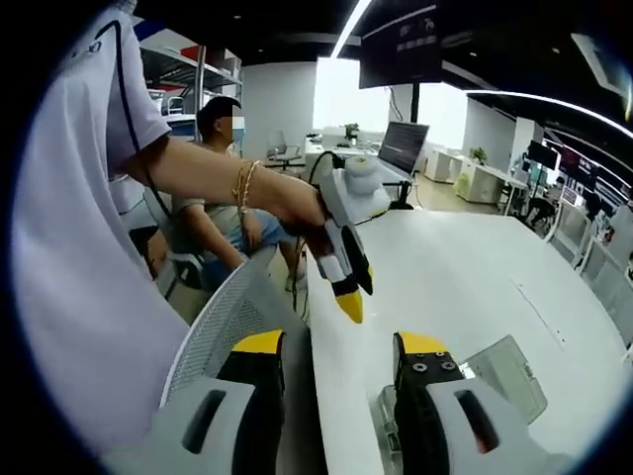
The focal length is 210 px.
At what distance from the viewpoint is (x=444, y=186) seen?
13.504 ft

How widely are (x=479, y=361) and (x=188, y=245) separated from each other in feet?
3.566

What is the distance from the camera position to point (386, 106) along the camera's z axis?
390.5 centimetres

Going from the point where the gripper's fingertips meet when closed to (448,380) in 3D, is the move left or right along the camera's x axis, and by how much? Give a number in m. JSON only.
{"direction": "right", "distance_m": 0.033}

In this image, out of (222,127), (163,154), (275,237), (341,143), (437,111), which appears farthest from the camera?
(437,111)

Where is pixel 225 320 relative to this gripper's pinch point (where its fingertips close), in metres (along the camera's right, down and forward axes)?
(-0.127, 0.030, 0.064)

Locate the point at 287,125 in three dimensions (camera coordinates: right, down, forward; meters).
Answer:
(-0.999, -2.582, 4.062)

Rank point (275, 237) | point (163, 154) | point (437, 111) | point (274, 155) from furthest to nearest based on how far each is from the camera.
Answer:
point (437, 111) > point (274, 155) > point (275, 237) > point (163, 154)

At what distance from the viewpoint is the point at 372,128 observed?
417.3 centimetres

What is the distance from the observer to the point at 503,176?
8.755 ft

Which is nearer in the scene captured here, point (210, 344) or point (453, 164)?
point (210, 344)

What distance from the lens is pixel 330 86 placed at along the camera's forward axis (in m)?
3.668

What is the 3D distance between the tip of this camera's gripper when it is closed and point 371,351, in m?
0.222

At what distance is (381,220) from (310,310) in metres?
0.449

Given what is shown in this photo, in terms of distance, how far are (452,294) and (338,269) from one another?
13.20 inches

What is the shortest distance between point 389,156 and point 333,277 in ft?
2.902

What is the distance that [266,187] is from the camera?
0.810ft

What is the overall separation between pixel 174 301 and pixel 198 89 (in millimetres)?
1864

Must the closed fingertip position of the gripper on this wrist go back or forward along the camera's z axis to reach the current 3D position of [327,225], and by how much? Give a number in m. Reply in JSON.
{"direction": "forward", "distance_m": 0.113}

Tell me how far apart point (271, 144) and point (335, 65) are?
2.376m

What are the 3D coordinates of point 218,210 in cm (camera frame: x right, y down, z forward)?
(-54.2, -14.7, 87.9)

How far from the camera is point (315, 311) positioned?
37.3 centimetres

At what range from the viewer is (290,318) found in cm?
31.0

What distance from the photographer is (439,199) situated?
129.25 inches

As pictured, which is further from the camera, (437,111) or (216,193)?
(437,111)

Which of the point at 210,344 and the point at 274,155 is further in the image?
the point at 274,155

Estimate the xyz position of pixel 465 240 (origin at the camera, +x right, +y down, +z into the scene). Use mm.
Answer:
(468, -1, 628)
